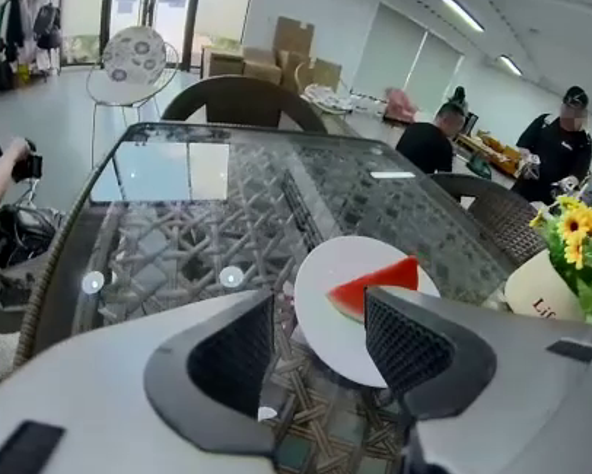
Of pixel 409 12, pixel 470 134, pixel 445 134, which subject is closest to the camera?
pixel 445 134

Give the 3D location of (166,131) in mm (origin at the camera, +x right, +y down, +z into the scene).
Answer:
(-242, -179, 345)

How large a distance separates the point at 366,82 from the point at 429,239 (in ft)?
15.103

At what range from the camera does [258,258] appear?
0.762 feet

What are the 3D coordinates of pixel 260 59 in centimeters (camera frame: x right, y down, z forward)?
(-54.8, -236.0, 234.6)

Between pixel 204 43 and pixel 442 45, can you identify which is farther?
pixel 442 45

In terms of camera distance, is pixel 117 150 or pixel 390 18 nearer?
pixel 117 150

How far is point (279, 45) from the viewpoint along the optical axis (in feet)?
8.347

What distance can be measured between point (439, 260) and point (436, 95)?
236.83 inches

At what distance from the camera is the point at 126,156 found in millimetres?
278

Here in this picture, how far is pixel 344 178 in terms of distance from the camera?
0.370 meters

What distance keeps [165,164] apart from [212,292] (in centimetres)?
21.6

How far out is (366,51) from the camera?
3.026 metres

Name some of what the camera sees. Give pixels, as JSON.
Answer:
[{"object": "plate", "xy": [340, 331]}]

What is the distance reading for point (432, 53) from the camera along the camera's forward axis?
316.0 cm

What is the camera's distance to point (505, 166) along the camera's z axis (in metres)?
3.675

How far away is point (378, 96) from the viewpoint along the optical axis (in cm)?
381.7

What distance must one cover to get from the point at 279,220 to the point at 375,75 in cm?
475.1
